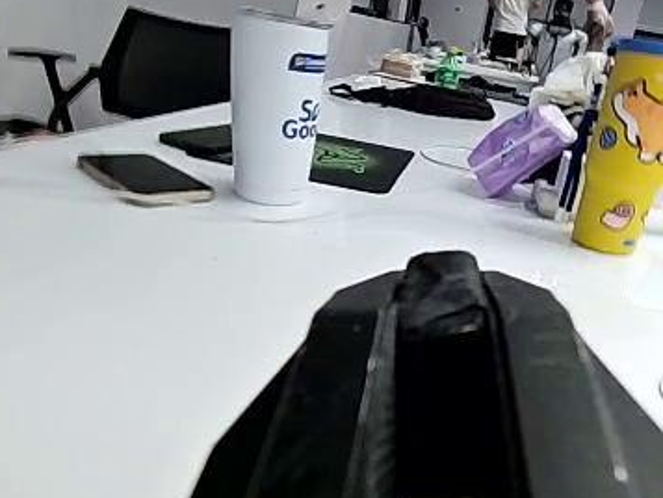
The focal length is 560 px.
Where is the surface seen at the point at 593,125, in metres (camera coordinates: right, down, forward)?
(0.275, -0.131, 0.556)

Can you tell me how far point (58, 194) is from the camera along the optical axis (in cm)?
49.4

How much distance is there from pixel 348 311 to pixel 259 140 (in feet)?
1.533

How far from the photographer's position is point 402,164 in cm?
75.4

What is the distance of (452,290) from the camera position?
0.274 feet

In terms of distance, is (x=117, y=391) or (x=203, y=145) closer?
(x=117, y=391)

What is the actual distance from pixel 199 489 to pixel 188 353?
250 mm

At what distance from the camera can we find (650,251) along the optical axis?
54.8cm

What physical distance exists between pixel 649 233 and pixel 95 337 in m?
0.573

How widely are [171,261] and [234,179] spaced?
0.174 m

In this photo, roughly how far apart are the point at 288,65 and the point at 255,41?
33 mm

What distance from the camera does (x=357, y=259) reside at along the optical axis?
0.439 meters

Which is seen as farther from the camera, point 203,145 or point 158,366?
point 203,145

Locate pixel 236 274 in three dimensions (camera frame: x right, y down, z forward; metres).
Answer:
(-0.061, 0.017, 0.393)

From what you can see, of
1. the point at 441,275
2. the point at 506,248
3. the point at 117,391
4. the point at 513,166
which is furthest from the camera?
the point at 513,166

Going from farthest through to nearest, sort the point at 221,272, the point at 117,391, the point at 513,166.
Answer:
the point at 513,166 → the point at 221,272 → the point at 117,391

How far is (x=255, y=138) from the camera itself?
531 millimetres

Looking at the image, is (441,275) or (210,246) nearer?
(441,275)

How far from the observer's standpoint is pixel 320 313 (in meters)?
0.081

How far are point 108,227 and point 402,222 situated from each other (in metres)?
0.242

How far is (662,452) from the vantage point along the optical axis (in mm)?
55

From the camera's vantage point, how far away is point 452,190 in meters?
0.672

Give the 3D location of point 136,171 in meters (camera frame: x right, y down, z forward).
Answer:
(-0.171, -0.069, 0.549)
